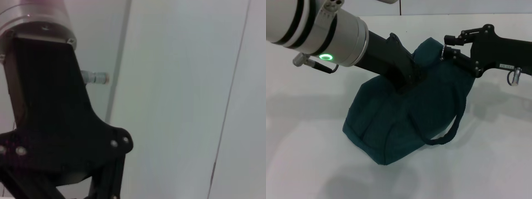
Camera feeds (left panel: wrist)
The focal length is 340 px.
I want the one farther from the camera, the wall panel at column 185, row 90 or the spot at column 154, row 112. The spot at column 154, row 112 sits farther back.
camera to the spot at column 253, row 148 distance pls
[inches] 23.9 in from the camera.
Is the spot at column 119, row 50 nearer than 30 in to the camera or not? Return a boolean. false
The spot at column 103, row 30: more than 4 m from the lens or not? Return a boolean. false
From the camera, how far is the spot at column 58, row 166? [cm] Roughly 18.2 cm.
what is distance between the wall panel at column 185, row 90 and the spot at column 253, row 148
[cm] Around 28.1 cm.
